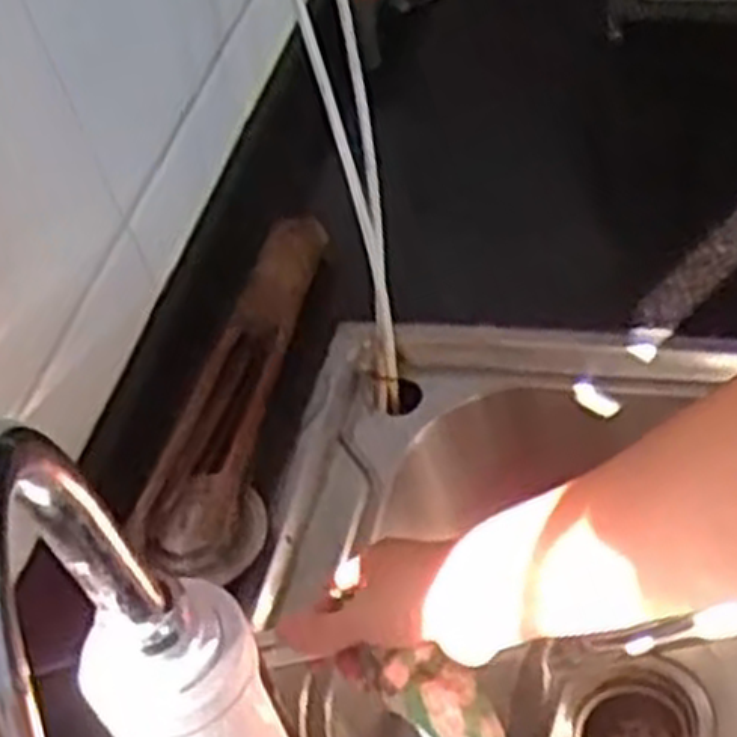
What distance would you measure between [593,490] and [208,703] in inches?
6.89

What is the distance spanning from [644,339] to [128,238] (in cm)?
32.1

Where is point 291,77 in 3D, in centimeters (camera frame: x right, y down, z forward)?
(-5.3, -21.0, 91.8)

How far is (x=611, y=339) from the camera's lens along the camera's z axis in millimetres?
757

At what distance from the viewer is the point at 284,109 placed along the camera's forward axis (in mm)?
901

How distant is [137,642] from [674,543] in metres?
0.21

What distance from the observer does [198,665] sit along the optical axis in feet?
1.55

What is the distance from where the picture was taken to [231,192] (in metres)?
0.82

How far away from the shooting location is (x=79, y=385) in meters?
0.71

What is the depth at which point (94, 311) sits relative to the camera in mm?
728

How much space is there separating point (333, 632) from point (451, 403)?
209mm

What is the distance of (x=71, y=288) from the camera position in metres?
0.72

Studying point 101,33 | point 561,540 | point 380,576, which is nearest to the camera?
point 561,540

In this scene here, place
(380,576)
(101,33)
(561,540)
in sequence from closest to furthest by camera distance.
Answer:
(561,540) → (380,576) → (101,33)

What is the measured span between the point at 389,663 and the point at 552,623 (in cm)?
9.7

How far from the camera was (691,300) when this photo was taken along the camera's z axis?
761 millimetres

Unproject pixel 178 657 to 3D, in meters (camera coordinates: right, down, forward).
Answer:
(-0.072, 0.112, 0.476)

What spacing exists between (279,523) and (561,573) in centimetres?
24.5

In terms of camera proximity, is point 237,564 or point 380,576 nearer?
point 380,576

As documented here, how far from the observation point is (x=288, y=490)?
2.371 ft

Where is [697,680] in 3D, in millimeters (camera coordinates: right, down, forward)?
(221, 211, 789)

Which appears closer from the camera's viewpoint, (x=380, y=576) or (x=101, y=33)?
(x=380, y=576)

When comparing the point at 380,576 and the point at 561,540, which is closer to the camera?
the point at 561,540
